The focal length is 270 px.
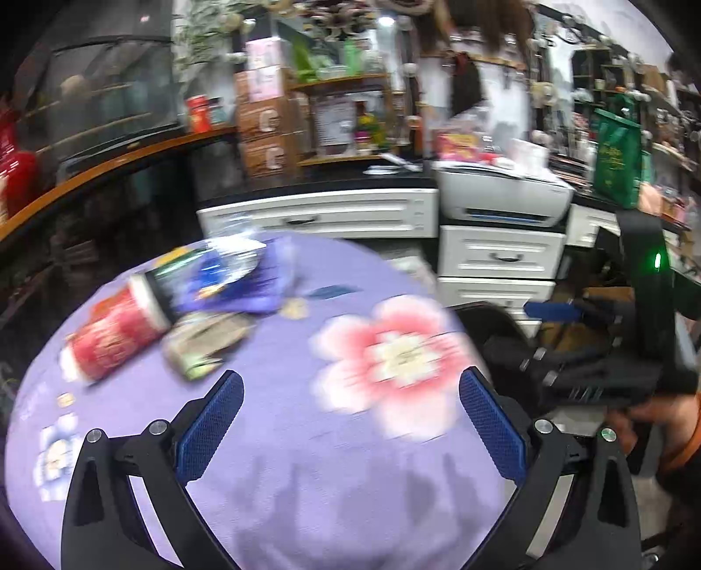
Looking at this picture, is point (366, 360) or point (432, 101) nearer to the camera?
point (366, 360)

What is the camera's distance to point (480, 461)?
5.75 inches

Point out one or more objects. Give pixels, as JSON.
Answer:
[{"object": "green bag", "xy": [617, 158]}, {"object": "red can", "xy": [111, 338]}]

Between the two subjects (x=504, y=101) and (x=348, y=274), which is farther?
(x=504, y=101)

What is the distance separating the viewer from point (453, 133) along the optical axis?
62.2 centimetres

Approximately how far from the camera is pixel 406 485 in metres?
0.142

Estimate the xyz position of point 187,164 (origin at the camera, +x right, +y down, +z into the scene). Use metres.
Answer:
(-0.864, -0.689, 1.109)

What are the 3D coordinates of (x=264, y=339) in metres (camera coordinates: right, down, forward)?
(-0.091, 0.047, 0.271)

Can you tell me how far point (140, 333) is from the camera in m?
0.241

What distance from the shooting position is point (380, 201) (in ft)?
2.353

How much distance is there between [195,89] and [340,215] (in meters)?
1.082

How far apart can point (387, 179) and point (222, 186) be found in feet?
3.188

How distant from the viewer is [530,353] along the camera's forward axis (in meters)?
0.144

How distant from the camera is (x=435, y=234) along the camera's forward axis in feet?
2.447

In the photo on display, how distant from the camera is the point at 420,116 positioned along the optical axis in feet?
2.681

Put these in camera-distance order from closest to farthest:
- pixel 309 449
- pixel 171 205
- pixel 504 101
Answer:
pixel 309 449
pixel 504 101
pixel 171 205

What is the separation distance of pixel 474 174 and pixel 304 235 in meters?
0.459

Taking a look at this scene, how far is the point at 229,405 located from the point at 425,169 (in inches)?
31.91
